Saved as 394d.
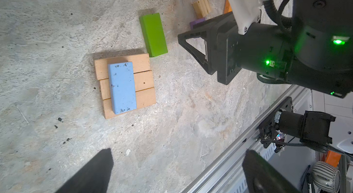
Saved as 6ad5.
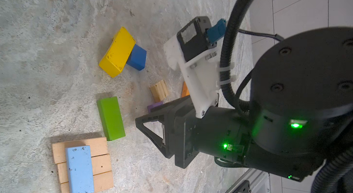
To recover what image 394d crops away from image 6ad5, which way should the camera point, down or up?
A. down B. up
B. up
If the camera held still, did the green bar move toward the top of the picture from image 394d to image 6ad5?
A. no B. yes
A. no
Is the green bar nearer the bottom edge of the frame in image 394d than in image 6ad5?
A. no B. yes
A. no
